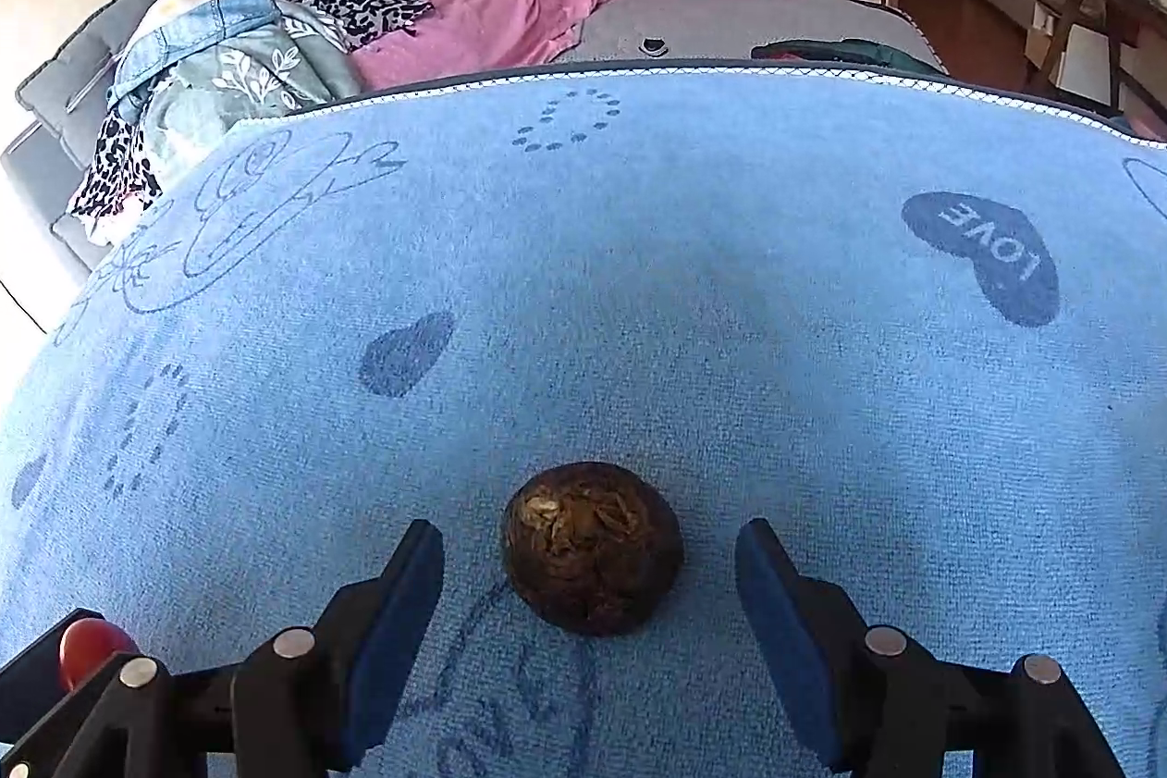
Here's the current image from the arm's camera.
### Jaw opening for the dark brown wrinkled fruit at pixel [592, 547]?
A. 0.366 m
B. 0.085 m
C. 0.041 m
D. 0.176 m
C

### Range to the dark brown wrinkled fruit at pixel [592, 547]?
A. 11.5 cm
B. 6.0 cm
A

